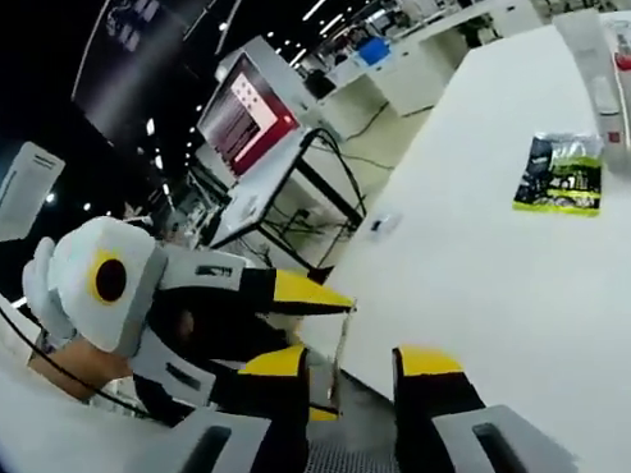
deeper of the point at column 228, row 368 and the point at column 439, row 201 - the point at column 439, row 201
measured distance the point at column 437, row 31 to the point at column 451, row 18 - 42 cm
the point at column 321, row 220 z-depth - 227 cm
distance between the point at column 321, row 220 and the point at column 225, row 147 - 158 cm
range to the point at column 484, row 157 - 37 cm
